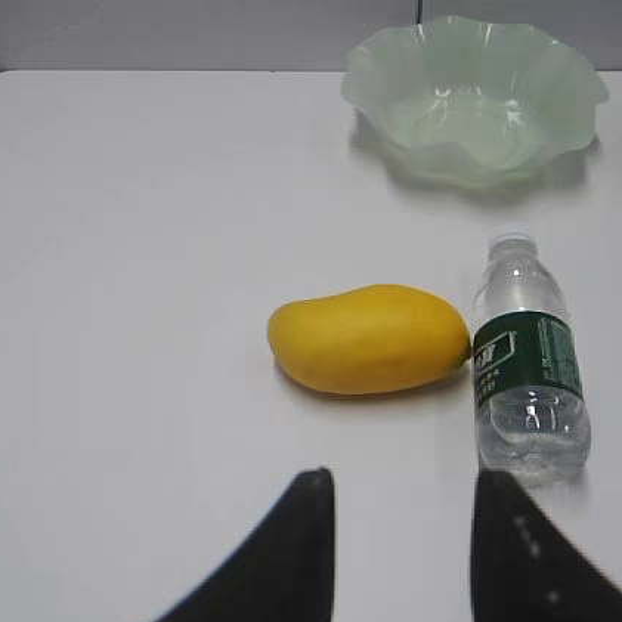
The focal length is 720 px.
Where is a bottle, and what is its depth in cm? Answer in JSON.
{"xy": [532, 424], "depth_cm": 37.3}
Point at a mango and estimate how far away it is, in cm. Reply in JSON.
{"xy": [376, 339], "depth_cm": 40.6}
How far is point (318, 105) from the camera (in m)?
0.655
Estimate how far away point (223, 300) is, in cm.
49.0
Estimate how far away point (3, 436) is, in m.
0.413
